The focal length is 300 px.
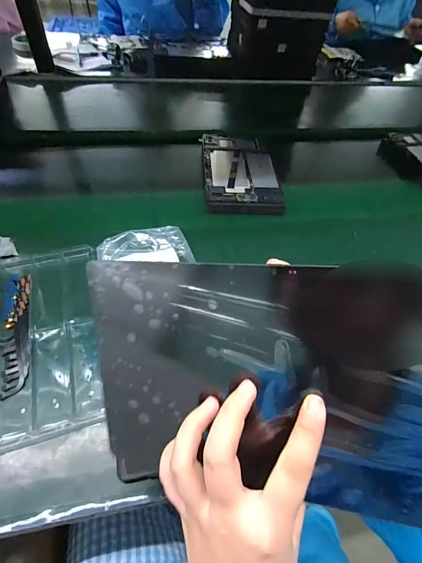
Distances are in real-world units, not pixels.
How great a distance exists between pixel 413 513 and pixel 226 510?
0.11 m

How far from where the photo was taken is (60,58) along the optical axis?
0.94 meters

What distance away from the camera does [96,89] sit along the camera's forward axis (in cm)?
104.7

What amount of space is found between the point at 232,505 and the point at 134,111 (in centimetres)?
129.9

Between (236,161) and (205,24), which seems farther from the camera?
(205,24)

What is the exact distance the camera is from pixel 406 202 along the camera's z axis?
73.4 cm

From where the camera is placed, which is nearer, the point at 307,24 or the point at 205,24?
the point at 307,24

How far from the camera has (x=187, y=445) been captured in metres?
0.17

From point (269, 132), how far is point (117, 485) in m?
1.19

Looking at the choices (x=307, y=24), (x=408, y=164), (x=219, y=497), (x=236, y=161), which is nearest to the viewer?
(x=219, y=497)

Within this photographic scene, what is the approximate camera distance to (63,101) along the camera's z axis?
1.00 metres

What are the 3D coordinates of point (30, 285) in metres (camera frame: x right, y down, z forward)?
(-0.262, 0.006, 0.439)

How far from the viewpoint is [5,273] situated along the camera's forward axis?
1.484 feet

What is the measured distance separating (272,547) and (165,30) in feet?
5.22

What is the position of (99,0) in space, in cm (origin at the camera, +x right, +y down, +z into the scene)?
(-47.2, -119.3, 128.0)

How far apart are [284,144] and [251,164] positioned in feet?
2.01

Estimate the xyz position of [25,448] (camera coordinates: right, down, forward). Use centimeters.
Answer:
(-19.8, 17.8, 32.2)

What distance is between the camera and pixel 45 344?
1.259ft

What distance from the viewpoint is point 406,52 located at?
134.9 centimetres

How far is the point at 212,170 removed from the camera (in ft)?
2.05

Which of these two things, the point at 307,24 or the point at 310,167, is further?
the point at 310,167

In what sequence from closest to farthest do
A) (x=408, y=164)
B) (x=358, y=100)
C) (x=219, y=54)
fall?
1. (x=408, y=164)
2. (x=219, y=54)
3. (x=358, y=100)

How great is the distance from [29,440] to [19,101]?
0.96m
